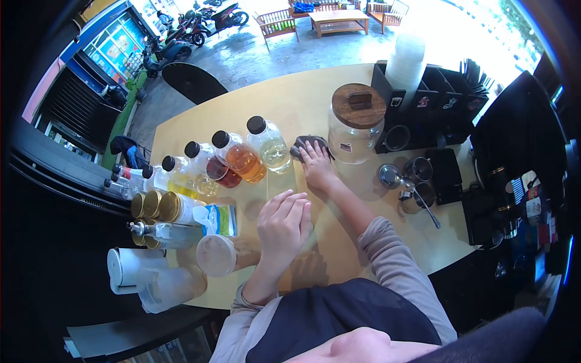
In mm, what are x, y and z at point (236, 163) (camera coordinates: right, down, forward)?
(-172, -72, 532)

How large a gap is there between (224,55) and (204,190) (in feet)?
12.78

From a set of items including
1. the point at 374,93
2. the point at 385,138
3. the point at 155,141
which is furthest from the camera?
the point at 155,141

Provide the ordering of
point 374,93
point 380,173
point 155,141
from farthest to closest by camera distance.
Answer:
point 155,141 > point 380,173 > point 374,93

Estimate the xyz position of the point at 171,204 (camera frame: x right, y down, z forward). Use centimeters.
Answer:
(-33.2, 4.7, 42.2)

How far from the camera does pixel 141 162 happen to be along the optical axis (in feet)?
5.84

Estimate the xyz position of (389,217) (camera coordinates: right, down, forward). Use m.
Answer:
(0.284, 0.090, 0.496)

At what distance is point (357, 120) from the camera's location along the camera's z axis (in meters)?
0.36

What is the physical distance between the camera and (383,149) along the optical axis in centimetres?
50.7

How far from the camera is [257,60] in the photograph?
2.65m

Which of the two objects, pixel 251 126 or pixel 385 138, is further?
pixel 385 138

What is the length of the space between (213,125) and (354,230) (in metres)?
0.65

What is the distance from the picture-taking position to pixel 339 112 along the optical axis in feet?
1.20

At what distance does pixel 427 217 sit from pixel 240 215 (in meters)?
0.58

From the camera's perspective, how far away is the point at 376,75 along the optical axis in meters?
0.39

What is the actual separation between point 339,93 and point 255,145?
25.6 centimetres

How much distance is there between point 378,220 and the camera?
0.40 meters

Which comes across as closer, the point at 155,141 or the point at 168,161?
the point at 168,161

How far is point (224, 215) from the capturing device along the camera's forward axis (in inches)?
20.54

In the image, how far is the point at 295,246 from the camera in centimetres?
29.3

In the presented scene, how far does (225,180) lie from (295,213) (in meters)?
0.34

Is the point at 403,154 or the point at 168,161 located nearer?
the point at 168,161

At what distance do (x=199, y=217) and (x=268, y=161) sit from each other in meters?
0.27
